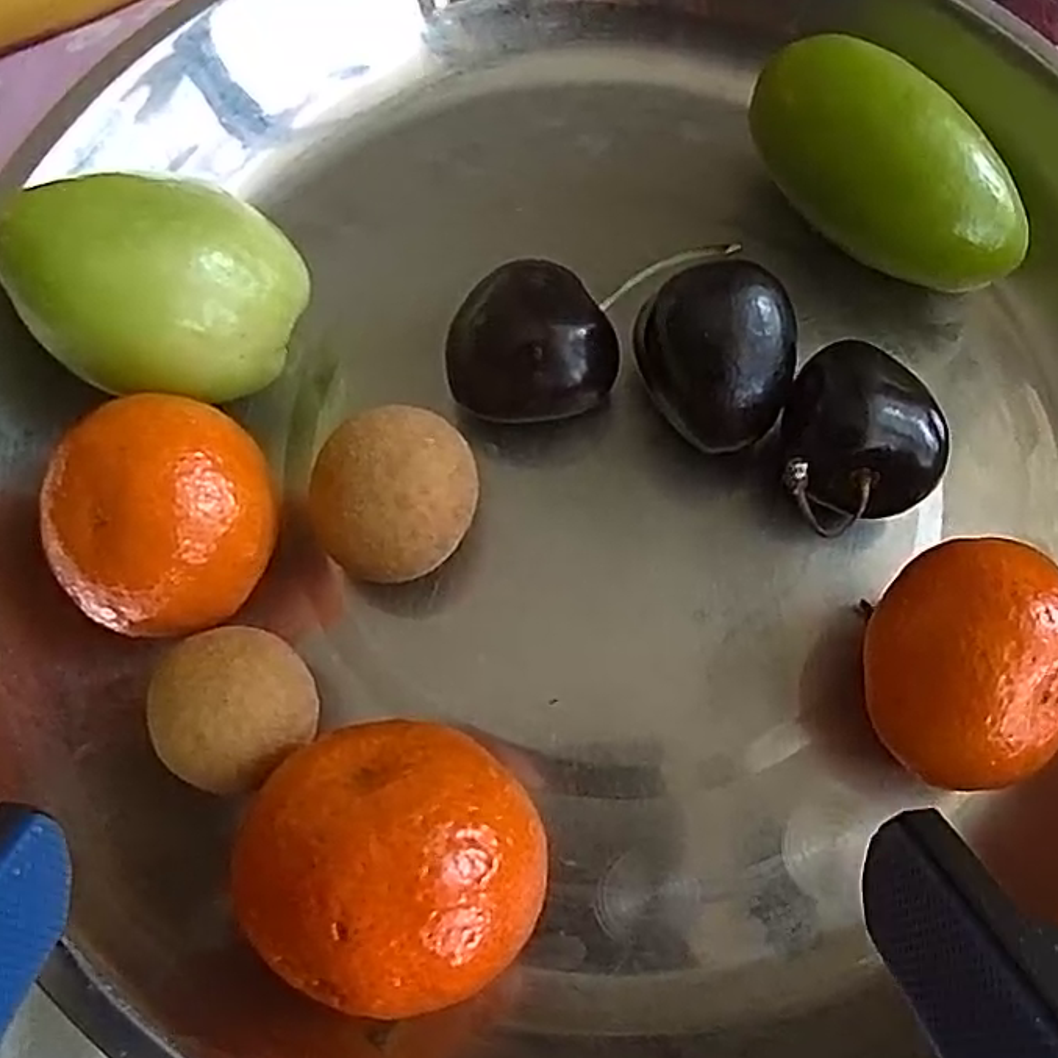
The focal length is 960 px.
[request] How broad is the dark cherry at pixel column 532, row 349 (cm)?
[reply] approx. 2.9cm
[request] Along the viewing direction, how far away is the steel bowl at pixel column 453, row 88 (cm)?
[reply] approx. 19.0cm
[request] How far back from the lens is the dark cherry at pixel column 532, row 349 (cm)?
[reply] approx. 15.2cm
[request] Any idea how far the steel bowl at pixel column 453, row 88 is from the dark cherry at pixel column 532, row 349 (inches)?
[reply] approx. 3.0in
